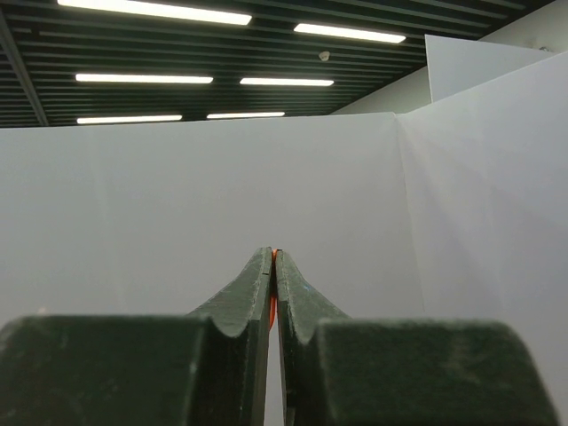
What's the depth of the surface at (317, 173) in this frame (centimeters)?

89.6 cm

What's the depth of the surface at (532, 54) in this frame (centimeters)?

140.1 cm

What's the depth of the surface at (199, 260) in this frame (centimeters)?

75.3 cm

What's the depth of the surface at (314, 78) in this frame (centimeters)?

361.7 cm

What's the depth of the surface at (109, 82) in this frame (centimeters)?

290.9 cm

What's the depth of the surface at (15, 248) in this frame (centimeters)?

60.3 cm

